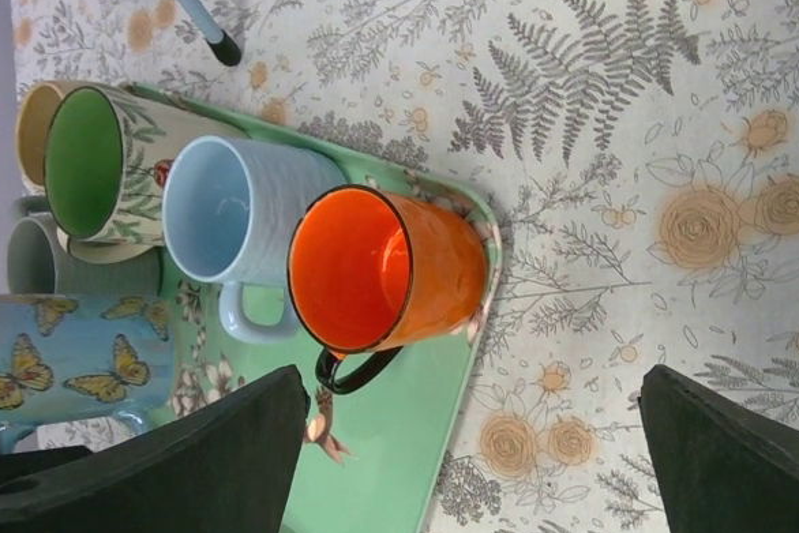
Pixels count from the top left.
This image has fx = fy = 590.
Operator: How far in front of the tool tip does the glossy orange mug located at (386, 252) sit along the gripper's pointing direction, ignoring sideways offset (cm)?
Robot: 19.4 centimetres
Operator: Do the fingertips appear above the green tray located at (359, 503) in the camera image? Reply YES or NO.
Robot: YES
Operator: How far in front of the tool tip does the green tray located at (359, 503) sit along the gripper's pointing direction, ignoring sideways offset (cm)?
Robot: 8.2 centimetres
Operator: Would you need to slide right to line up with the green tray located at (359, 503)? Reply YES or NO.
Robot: NO
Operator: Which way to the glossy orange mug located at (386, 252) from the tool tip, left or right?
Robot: left
